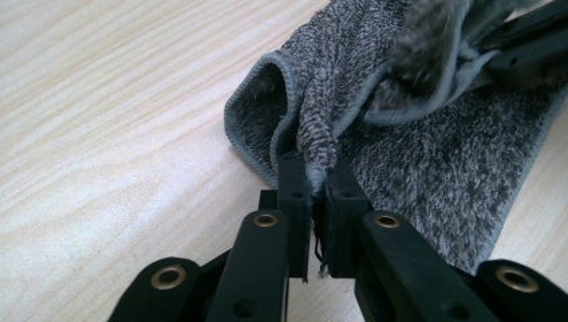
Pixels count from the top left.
the point at [44, 183] observed depth:
0.127 meters.
farthest of the point at [508, 95] and the point at [184, 222]:
The point at [508, 95].
the point at [43, 39] farther than the point at [334, 30] by:
0.026 meters.
